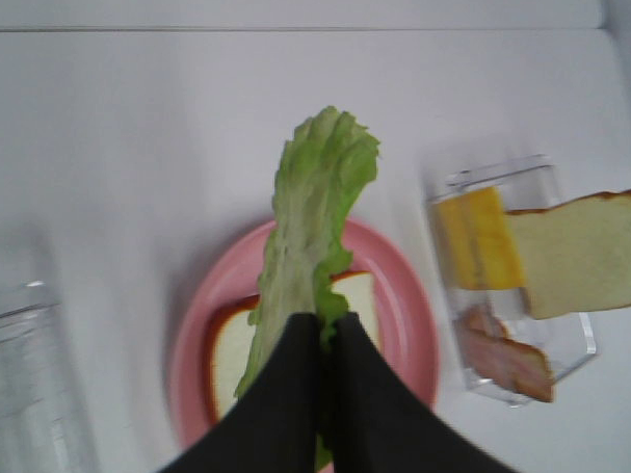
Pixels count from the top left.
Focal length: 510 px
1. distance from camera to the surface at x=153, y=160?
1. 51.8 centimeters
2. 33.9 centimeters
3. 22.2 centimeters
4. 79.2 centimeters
2.
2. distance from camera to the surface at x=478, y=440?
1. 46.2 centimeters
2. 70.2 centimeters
1.
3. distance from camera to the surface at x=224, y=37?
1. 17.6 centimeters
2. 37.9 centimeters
2.
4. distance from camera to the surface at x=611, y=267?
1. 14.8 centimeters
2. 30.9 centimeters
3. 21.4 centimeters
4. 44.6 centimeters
4.
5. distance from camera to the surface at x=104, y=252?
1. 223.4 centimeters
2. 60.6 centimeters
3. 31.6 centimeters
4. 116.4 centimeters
3.
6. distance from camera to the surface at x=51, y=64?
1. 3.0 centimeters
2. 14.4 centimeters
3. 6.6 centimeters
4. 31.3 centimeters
4.
